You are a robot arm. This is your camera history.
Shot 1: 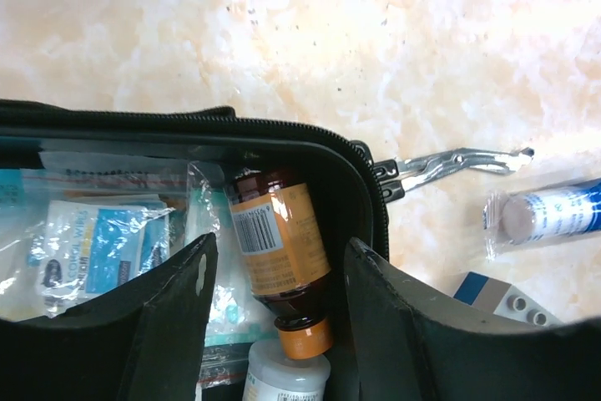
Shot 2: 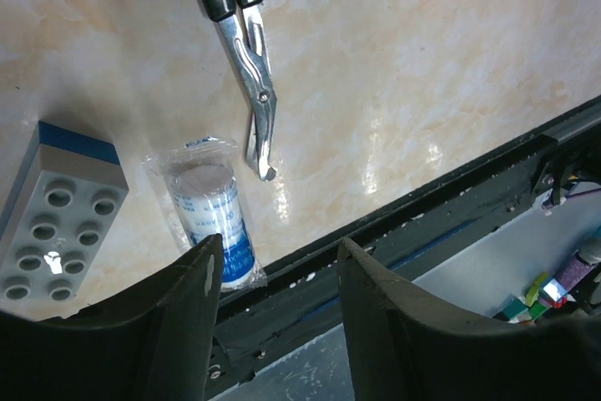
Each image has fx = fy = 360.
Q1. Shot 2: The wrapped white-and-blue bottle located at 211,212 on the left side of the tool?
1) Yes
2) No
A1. 1) Yes

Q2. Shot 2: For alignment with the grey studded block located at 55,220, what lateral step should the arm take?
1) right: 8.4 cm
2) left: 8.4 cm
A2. 2) left: 8.4 cm

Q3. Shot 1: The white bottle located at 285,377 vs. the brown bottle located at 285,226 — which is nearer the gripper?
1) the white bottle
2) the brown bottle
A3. 2) the brown bottle

